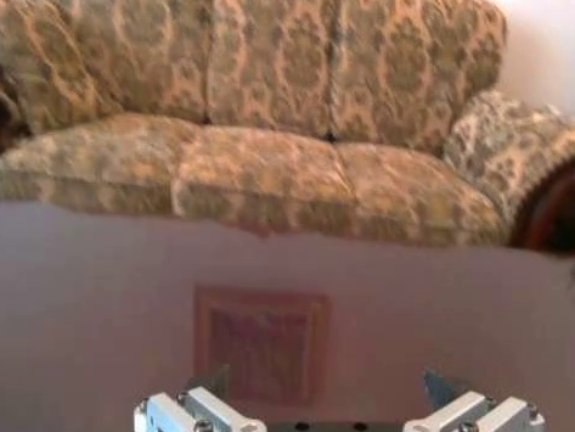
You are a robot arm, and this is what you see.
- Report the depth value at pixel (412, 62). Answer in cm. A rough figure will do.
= 174
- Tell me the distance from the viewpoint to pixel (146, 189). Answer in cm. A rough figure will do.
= 122
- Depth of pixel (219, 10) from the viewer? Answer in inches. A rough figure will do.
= 68
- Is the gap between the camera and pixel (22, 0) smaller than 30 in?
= No
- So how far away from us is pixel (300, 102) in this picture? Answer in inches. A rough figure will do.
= 69
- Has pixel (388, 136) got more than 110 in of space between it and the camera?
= No
